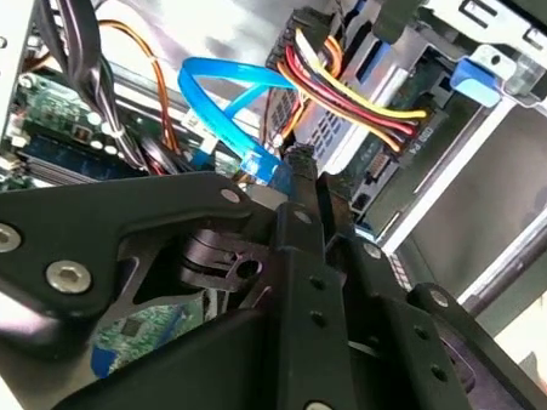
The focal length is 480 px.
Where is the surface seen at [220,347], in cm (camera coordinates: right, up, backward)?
(-0.8, -2.3, -7.6)

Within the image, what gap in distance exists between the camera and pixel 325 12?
11.20 inches

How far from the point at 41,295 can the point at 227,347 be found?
0.03 m

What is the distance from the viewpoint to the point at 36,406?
2.43 inches

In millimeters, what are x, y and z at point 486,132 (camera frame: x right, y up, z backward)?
(80, 27, -181)

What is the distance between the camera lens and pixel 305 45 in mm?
171

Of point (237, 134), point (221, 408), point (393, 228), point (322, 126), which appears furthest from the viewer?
point (322, 126)

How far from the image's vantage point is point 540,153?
0.738 feet

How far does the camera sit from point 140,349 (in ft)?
1.40

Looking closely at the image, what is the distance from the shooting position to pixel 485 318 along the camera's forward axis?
0.688ft

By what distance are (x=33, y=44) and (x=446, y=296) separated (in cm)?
24.0

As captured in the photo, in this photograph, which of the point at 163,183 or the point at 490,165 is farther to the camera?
the point at 490,165

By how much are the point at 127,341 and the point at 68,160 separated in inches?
7.47

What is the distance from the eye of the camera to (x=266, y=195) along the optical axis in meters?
0.13

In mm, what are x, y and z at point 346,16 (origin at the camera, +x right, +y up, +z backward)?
(38, 98, -252)

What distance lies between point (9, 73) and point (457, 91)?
14.9cm

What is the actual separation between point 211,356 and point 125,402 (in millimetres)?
17

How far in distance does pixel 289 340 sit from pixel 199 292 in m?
0.04

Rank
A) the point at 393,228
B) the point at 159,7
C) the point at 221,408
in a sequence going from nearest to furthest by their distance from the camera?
the point at 221,408
the point at 393,228
the point at 159,7

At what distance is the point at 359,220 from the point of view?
0.655 ft

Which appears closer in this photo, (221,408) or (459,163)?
(221,408)

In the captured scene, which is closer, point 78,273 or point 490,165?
point 78,273

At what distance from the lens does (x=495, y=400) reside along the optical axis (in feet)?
0.32
